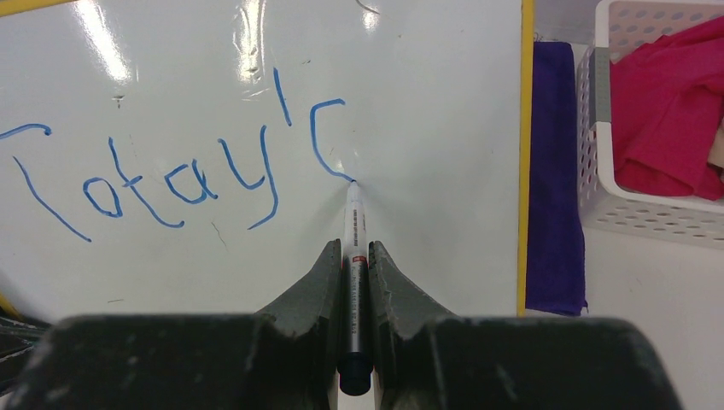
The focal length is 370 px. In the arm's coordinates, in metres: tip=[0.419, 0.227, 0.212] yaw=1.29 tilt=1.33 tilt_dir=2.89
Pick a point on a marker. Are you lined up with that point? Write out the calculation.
Marker: at (355, 352)
Where the gripper would land if lowered vertically: (356, 247)
Offset right in the picture ~ 0.006 m
Offset up in the picture ~ -0.043 m
Picture right, in the arm's axes = (cos(yaw), sin(yaw)) = (cos(1.29), sin(1.29)) = (0.277, 0.961)
Picture up, in the arm's axes = (-sin(yaw), cos(yaw)) = (-0.961, 0.277)
Move = offset right * picture right + offset up * picture up = 0.006 * (0.277, 0.961) + (-0.043) * (-0.961, 0.277) = (0.043, -0.006) m
Target = tip + move = (0.419, 0.227) + (0.043, -0.006) = (0.462, 0.221) m
Length of the move = sqrt(0.043**2 + (-0.006)**2) = 0.043 m
Lined up (within 0.02 m)? 0.043 >= 0.02, so no
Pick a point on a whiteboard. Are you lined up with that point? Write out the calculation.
Whiteboard: at (200, 113)
Where the gripper would land if lowered vertically: (356, 247)
Offset right in the picture ~ -0.081 m
Offset up in the picture ~ 0.075 m
Picture right, in the arm's axes = (cos(yaw), sin(yaw)) = (cos(1.29), sin(1.29)) = (0.277, 0.961)
Picture up, in the arm's axes = (-sin(yaw), cos(yaw)) = (-0.961, 0.277)
Move = offset right * picture right + offset up * picture up = -0.081 * (0.277, 0.961) + 0.075 * (-0.961, 0.277) = (-0.095, -0.057) m
Target = tip + move = (0.419, 0.227) + (-0.095, -0.057) = (0.324, 0.170) m
Length of the move = sqrt((-0.095)**2 + (-0.057)**2) = 0.111 m
Lined up (within 0.02 m)? 0.111 >= 0.02, so no
